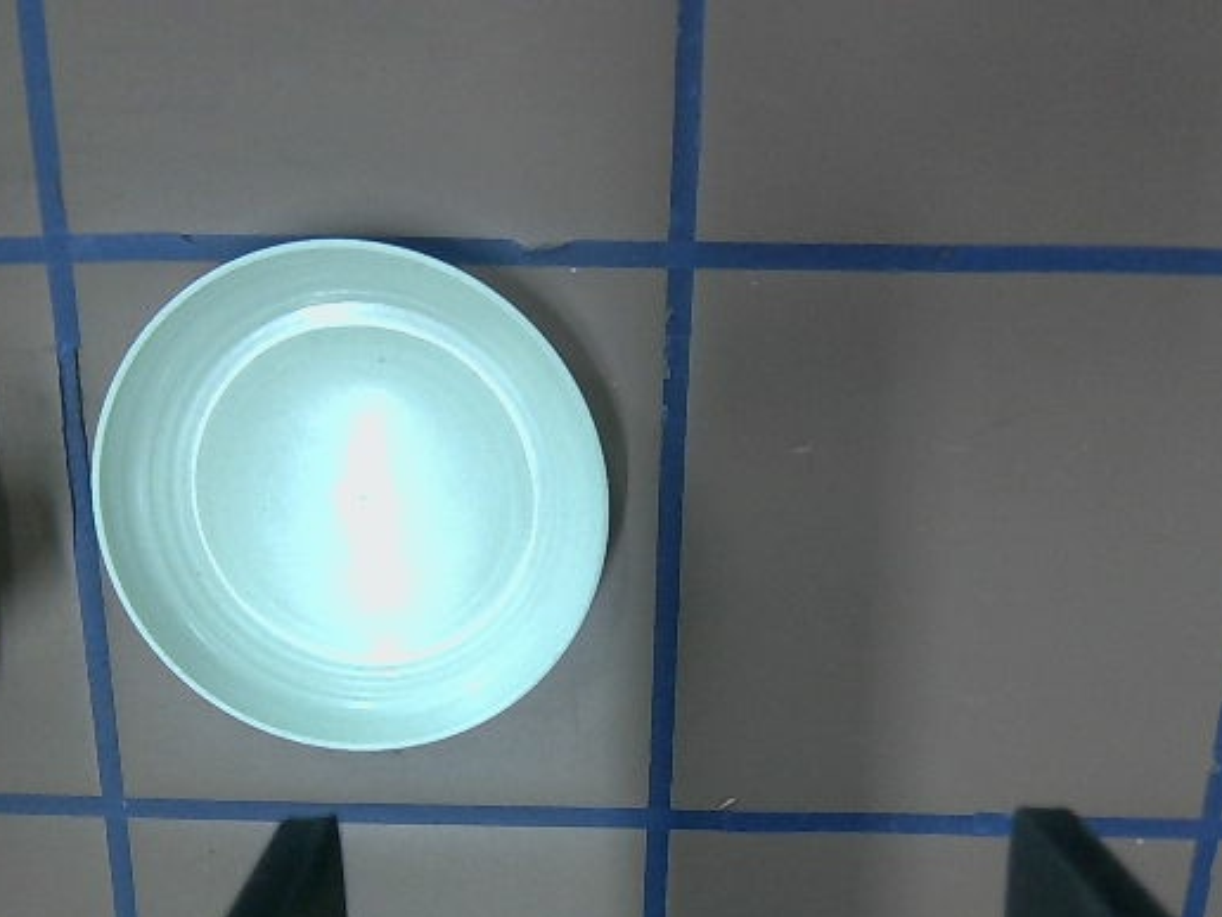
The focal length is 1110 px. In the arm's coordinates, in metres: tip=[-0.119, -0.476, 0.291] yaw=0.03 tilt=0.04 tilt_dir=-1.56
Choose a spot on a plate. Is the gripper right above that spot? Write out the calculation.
Plate: pixel (351, 475)
Where the gripper would land: (640, 481)
Error right in the picture: about -0.114 m
Error up in the picture: about 0.006 m
Picture right, in the arm's axes = (cos(yaw), sin(yaw)) = (cos(0.03), sin(0.03)) = (1.000, 0.030)
Picture up, in the arm's axes = (-sin(yaw), cos(yaw)) = (-0.030, 1.000)
Move = error right * picture right + error up * picture up = -0.114 * (1.000, 0.030) + 0.006 * (-0.030, 1.000) = (-0.114, 0.003) m
New position = tip + move = (-0.119, -0.476) + (-0.114, 0.003) = (-0.233, -0.473) m
Distance to move = sqrt((-0.114)^2 + 0.003^2) = 0.114 m
Lined up (within 0.02 m)? 0.114 >= 0.02, so no
